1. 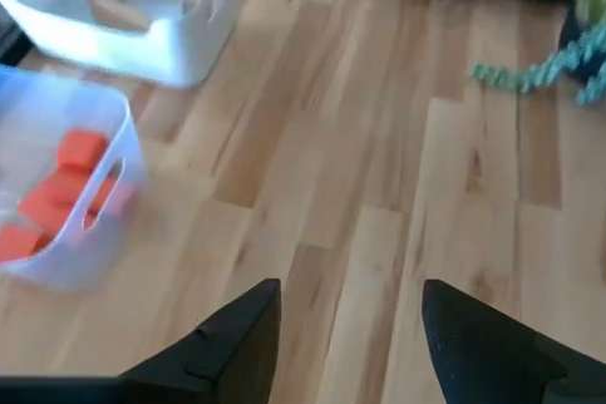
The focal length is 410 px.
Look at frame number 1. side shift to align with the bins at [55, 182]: Left 8.5 inches.
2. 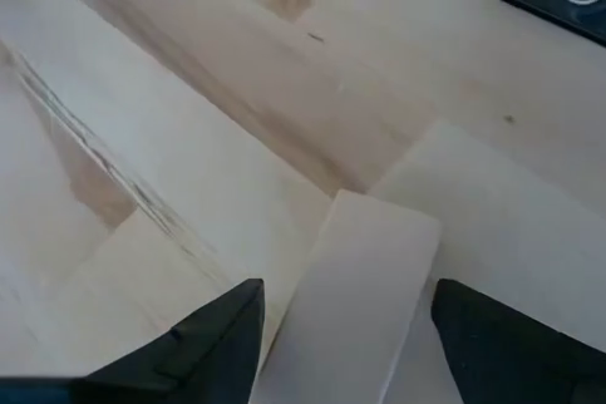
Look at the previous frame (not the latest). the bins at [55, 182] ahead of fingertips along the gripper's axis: 8.2 inches.
